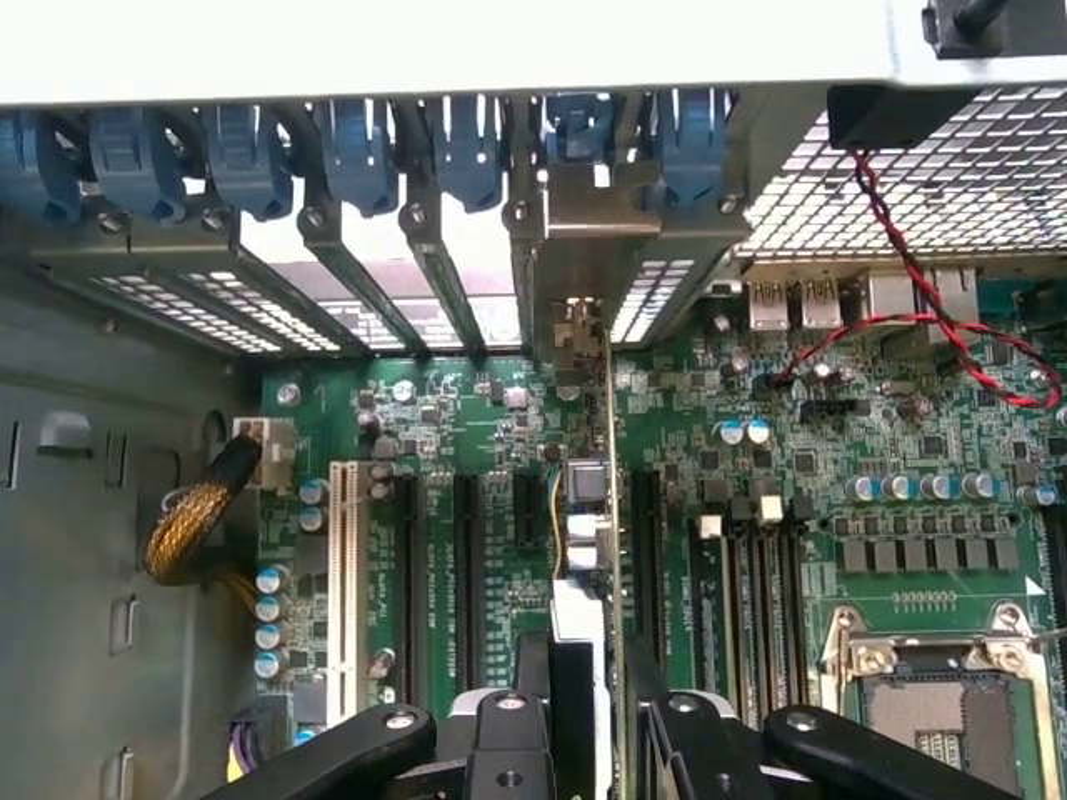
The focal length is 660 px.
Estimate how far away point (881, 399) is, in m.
0.233
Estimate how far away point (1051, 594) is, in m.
0.223
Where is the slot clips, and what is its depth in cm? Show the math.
Location: (359, 154)
Opposite edges: (326, 162), (390, 153)
Span in the image = sqrt((390 - 326)**2 + (162 - 153)**2) = 65 px
Actual span ~ 1.2 cm
Distance from the camera = focal length * actual span / span in the image = 660 * 1.2 / 65 = 12.2 cm
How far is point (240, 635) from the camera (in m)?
0.226
